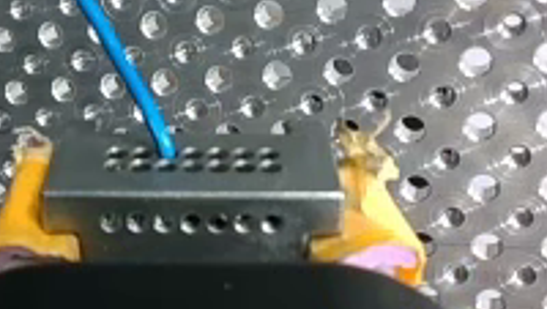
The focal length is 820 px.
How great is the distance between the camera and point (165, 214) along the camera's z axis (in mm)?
117

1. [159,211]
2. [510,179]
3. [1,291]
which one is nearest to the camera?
[1,291]

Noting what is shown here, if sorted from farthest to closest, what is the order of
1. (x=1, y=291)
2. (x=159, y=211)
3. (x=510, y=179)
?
1. (x=510, y=179)
2. (x=159, y=211)
3. (x=1, y=291)

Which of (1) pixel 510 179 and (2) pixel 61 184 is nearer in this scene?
(2) pixel 61 184

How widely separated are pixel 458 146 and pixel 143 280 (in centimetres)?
18.7

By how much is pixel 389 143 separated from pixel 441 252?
1.59 inches

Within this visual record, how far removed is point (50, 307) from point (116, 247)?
3.8 centimetres

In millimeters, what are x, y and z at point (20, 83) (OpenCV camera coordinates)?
(-93, -26, 295)

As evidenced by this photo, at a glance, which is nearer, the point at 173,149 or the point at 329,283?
the point at 329,283

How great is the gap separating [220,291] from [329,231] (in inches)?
1.41

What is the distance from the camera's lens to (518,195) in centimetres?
26.0

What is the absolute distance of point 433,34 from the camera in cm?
24.9

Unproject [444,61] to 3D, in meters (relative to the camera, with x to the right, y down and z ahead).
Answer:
(0.050, -0.028, 0.250)

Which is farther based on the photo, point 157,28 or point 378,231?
point 157,28

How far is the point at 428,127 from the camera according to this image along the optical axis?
25.9cm

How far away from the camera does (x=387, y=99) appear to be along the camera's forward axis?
0.26 metres

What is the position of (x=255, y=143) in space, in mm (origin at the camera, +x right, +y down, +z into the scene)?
(-3, -2, 126)

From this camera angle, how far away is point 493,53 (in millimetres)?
246

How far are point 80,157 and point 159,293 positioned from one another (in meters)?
0.04

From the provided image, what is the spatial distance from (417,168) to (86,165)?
0.527 ft

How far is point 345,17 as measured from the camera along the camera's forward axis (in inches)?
9.95

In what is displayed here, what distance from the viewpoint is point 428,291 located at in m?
0.28

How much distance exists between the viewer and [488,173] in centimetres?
26.0
